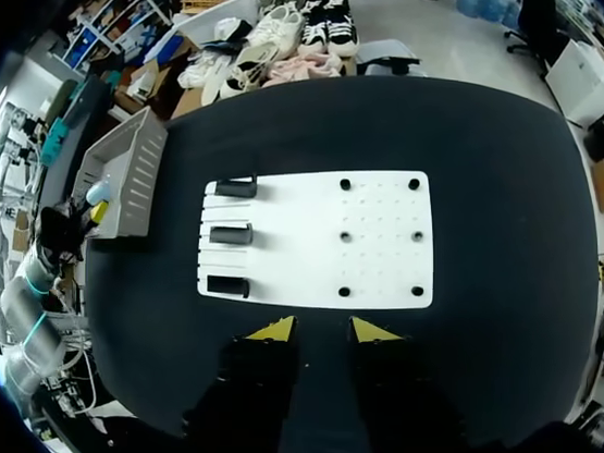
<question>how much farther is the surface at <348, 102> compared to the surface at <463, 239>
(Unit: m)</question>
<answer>0.072 m</answer>
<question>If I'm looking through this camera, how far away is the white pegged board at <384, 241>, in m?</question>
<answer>0.240 m</answer>
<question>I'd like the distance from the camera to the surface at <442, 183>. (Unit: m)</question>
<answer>0.239 m</answer>
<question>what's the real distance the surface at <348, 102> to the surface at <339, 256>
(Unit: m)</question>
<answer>0.218 m</answer>
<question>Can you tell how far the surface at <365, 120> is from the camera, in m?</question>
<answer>0.281 m</answer>
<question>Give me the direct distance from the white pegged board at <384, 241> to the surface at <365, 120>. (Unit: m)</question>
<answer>0.167 m</answer>
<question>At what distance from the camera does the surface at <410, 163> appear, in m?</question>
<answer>0.254 m</answer>
